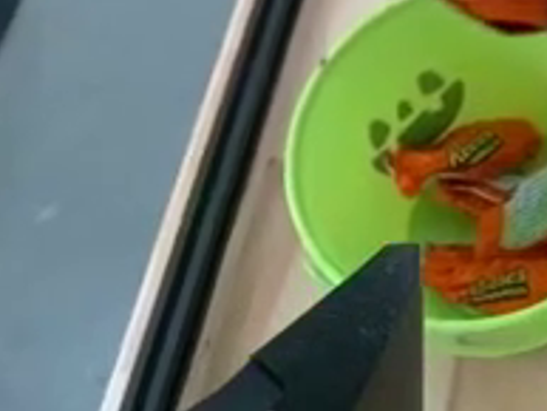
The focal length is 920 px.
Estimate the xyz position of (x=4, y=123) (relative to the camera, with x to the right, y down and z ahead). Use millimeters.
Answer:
(-471, -153, 1761)

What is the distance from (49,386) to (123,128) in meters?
0.434

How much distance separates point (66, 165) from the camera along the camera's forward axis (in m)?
1.666

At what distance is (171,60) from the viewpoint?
5.445 feet

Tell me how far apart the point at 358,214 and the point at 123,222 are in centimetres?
120.2

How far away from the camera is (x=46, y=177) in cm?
167.3

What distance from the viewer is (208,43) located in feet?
5.379

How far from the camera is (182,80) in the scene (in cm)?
163.3

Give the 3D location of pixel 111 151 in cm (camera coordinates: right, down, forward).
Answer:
(-26.4, -9.5, 163.6)

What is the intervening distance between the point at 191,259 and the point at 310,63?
0.414ft

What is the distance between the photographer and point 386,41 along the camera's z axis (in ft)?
1.262

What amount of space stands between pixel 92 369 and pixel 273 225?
1068 mm

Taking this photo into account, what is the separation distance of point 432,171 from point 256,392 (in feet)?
1.185

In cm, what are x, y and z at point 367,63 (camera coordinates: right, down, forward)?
(4.0, -6.0, 38.8)

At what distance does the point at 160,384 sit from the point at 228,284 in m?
0.058

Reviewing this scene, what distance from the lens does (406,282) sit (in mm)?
95

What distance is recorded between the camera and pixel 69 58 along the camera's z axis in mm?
1759

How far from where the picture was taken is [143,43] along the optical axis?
5.580 feet
